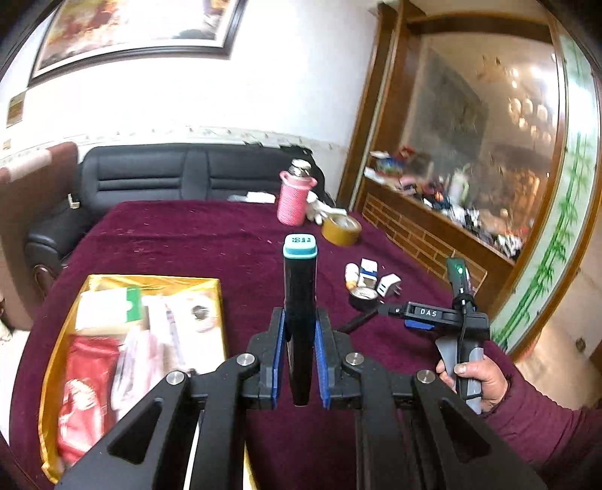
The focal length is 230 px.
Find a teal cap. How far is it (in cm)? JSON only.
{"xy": [300, 247], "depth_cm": 9.4}
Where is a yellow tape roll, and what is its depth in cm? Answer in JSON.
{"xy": [341, 228], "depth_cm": 62.0}
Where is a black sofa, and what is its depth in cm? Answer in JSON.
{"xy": [151, 177], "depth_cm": 121.2}
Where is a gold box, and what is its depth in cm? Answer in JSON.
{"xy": [151, 281], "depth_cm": 30.3}
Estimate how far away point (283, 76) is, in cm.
141.3
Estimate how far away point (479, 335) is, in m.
0.211
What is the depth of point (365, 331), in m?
0.369
